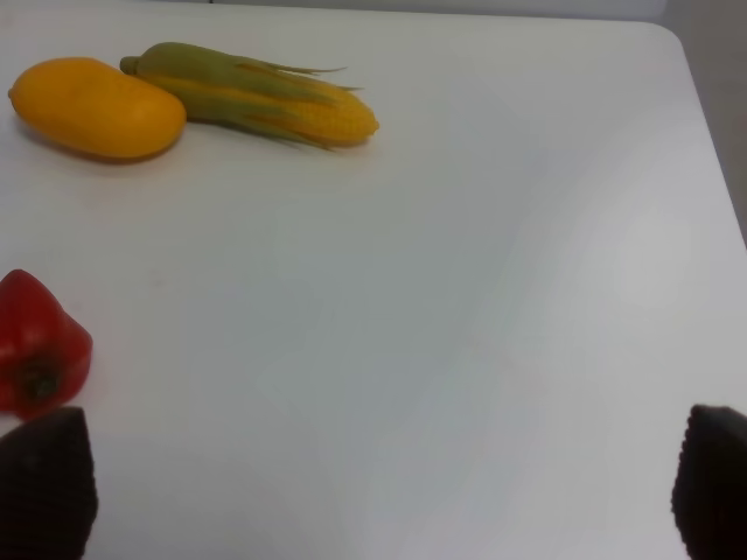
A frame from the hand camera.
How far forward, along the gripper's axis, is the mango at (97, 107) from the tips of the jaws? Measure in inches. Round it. Projected onto the approach axis, the distance from the fingertips to the mango at (97, 107) comes to 15 inches.
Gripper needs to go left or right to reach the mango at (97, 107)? The side of the gripper that the mango at (97, 107) is on is the left.
